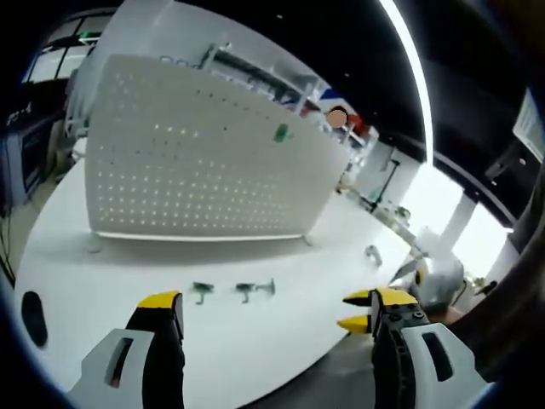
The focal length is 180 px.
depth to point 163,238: 371 mm
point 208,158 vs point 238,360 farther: Point 208,158
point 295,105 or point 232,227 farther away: Point 295,105
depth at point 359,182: 4763 mm
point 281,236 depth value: 624 mm
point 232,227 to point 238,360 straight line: 334 mm
